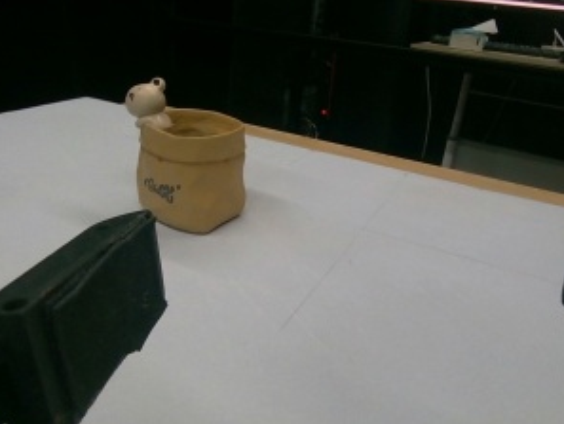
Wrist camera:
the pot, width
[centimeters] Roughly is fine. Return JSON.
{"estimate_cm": 8}
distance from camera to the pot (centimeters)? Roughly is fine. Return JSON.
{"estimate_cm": 29}
